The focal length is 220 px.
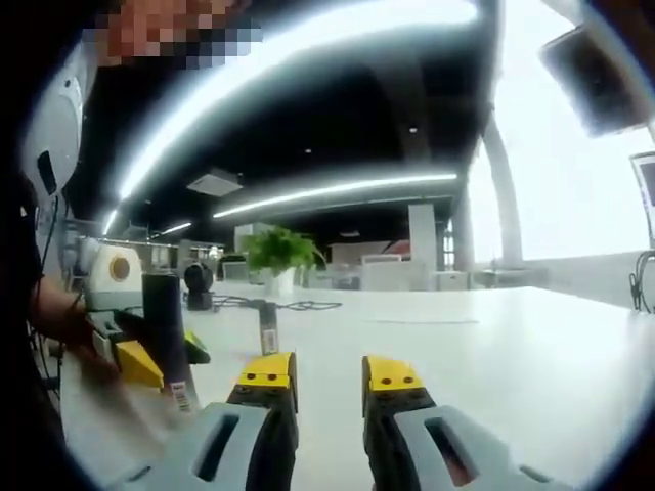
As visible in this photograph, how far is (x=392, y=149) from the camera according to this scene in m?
2.96

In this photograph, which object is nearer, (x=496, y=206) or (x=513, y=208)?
(x=513, y=208)

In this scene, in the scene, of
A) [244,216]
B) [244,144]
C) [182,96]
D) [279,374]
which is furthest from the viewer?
[244,216]

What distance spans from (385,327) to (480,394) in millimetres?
287

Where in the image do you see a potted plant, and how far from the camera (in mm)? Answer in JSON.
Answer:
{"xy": [278, 256], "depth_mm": 883}

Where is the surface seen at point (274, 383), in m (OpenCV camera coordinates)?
(-0.026, 0.056, 0.077)

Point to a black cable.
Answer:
(297, 304)

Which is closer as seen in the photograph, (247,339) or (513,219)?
(247,339)

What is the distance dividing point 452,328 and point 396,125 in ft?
9.16

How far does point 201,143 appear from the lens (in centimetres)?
244.2

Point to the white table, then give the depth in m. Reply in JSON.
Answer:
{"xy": [491, 348], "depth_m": 0.244}

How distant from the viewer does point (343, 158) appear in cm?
320.6

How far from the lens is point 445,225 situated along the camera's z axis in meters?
4.76

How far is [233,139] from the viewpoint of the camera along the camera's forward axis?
2.53 m

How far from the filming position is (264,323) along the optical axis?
0.26m

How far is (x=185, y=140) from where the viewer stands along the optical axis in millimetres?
2267

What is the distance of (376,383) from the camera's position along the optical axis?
76 millimetres

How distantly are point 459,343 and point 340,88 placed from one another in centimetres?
247.1

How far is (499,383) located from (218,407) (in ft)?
0.82

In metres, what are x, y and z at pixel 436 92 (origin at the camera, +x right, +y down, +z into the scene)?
(1.110, -1.785, 1.765)
